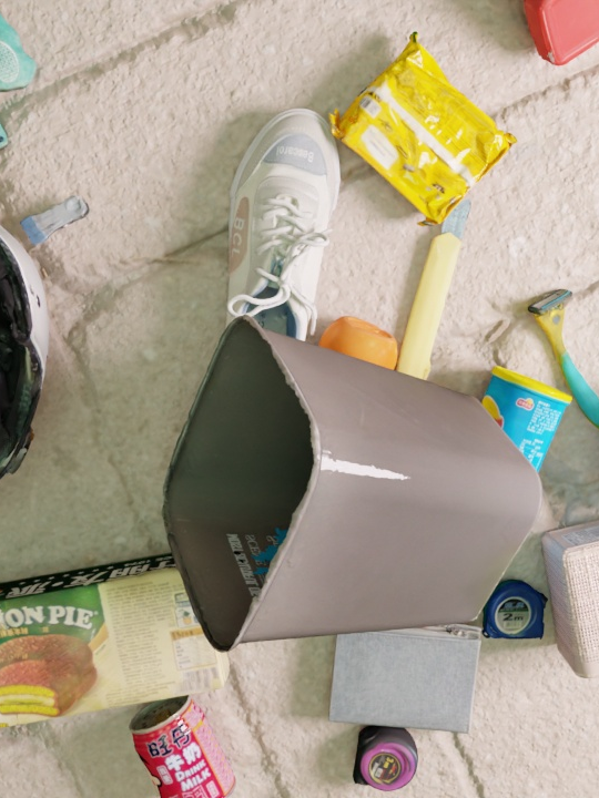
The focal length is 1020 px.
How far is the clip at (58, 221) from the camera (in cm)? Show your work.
Opposite edges: (26, 235), (84, 200)
Physical size parallel to the image plane ≈ 5.7 cm
Size in the image = √((84 - 26)² + (235 - 200)²) = 68 px
Distance from the camera = focal length · physical size / size in the image = 1020 · 5.7 / 68 = 85.5 cm
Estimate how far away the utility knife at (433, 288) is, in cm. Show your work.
Opposite edges: (462, 199), (417, 377)
Physical size parallel to the image plane ≈ 15.8 cm
Size in the image = √((462 - 417)² + (377 - 199)²) = 184 px
Distance from the camera = focal length · physical size / size in the image = 1020 · 15.8 / 184 = 87.6 cm
